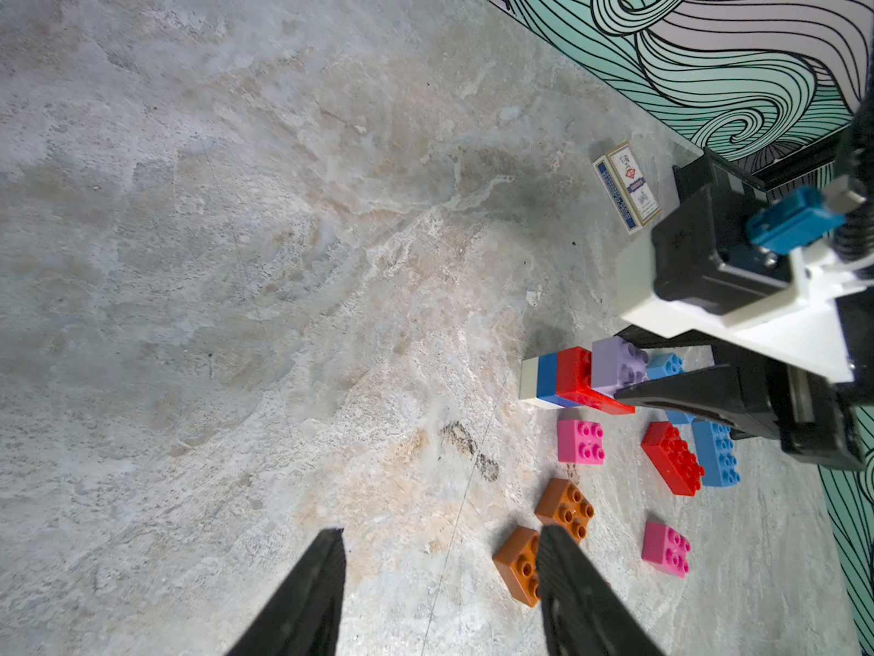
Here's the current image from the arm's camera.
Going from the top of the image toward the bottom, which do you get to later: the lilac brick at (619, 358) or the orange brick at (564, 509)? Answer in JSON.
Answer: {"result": "the orange brick"}
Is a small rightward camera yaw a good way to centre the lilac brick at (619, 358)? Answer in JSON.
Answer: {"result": "yes"}
